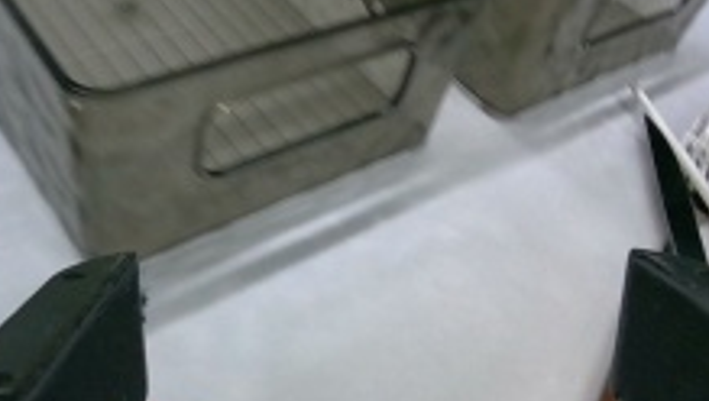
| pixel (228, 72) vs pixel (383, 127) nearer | pixel (228, 72) |
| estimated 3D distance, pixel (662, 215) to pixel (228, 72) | 203 mm |
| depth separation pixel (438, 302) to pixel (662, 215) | 57 mm |
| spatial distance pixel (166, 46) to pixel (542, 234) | 176 mm |
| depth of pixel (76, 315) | 76 mm |
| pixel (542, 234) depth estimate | 279 mm |
